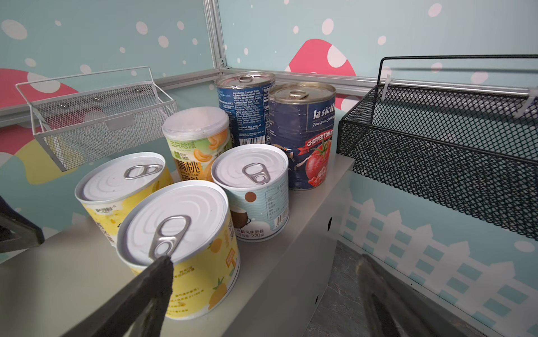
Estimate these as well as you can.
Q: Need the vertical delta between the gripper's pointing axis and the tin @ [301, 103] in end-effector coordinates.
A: Up: 0.05 m
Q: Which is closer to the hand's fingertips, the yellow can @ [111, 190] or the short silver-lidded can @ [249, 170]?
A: The short silver-lidded can
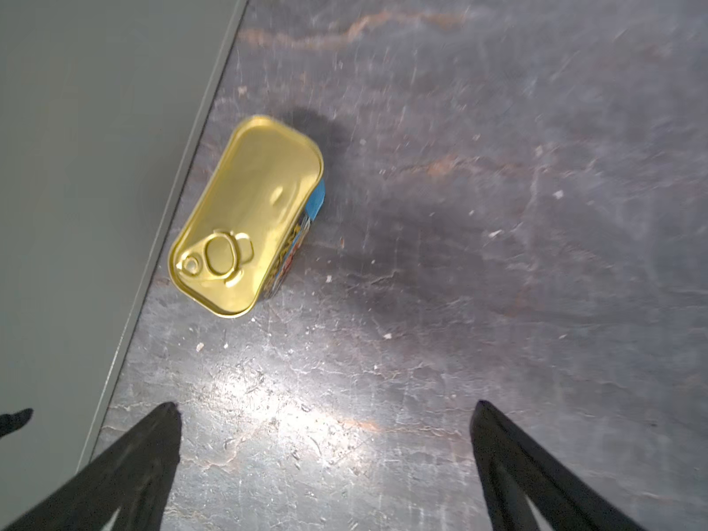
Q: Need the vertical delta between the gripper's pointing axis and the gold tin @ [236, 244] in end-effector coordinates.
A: Up: 0.02 m
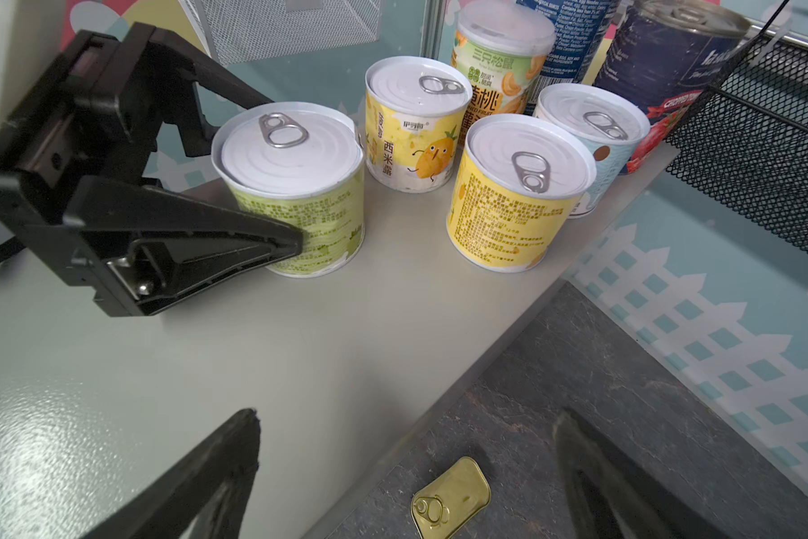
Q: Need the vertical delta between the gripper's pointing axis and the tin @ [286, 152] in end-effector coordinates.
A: Up: 0.06 m
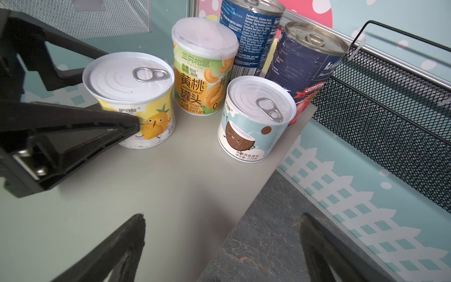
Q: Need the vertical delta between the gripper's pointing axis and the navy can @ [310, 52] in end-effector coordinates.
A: Up: 0.09 m
